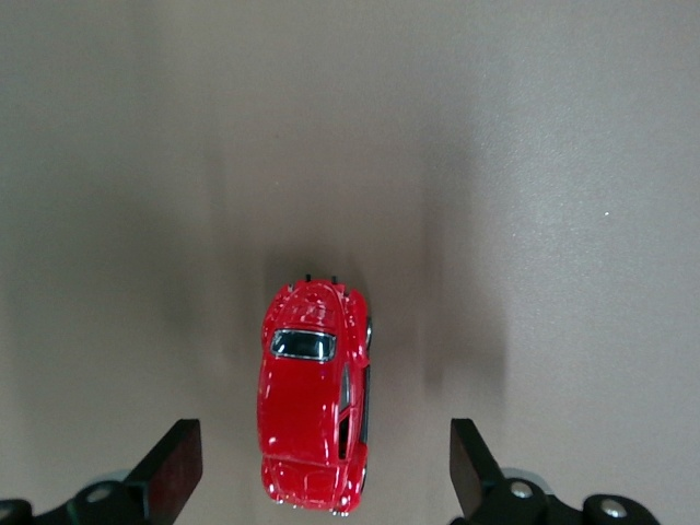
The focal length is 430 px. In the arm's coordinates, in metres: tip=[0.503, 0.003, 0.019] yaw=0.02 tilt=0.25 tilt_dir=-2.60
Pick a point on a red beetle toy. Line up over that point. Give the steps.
Red beetle toy: pixel (314, 395)
Going straight down, the gripper lands at: (326, 427)
Error right in the image ≈ 0.001 m
Error up in the image ≈ 0.024 m
Image right, in the arm's axes = (cos(yaw), sin(yaw)) = (cos(0.02), sin(0.02)) = (1.000, 0.020)
Image up, in the arm's axes = (-sin(yaw), cos(yaw)) = (-0.020, 1.000)
Move = error right * image right + error up * image up = 0.001 * (1.000, 0.020) + 0.024 * (-0.020, 1.000) = (0.001, 0.024) m
Goal = tip + move = (0.503, 0.003) + (0.001, 0.024) = (0.504, 0.027) m
Distance to move = sqrt(0.001^2 + 0.024^2) = 0.024 m
Lined up before moving (within 0.02 m)? 0.024 >= 0.02, so no
